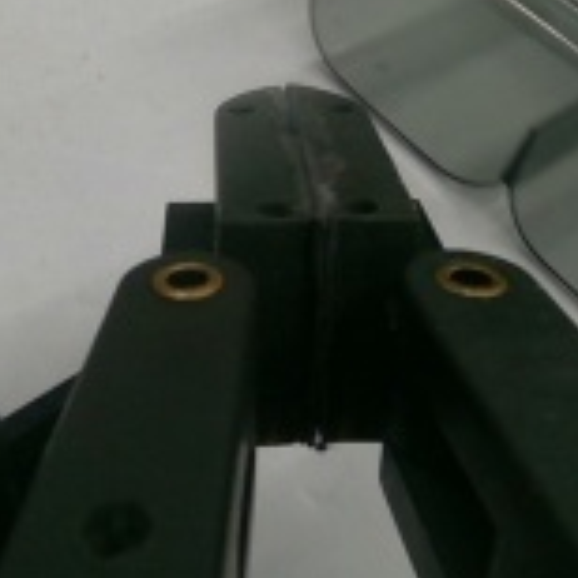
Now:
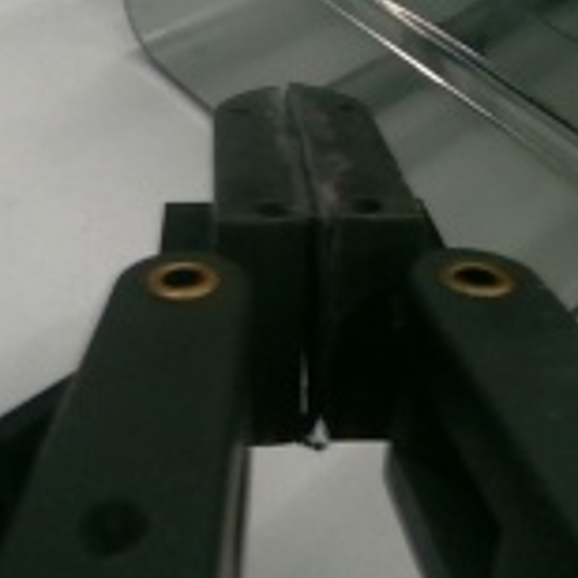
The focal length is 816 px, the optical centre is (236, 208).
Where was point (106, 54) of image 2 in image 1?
[285, 65]
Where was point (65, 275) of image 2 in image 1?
hidden
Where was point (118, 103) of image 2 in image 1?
hidden
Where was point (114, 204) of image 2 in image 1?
hidden
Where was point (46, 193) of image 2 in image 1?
hidden
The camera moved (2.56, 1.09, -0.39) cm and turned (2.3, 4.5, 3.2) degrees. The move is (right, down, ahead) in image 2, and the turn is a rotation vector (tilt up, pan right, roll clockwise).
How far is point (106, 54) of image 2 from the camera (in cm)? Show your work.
Match in image 1: (285, 65)
Lens distortion: small
Without the rotation = (285, 65) rotated by (-2.3, -4.5, -3.2) degrees = (214, 98)
Parallax in x = 214 - 106 = 108 px
Pixels from centre = 214 - 236 = -22 px
Depth = (focal length × move right - pixels from centre × move ahead) / parallax = (816 × 2.56 - (-22) × (-0.39)) / 108 = (2088.96 - 8.58) / 108 = 2080.38 / 108 = 19.3 cm
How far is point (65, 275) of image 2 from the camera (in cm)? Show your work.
Match in image 1: hidden, so can't triangulate
Depth ≈ 14.8 cm
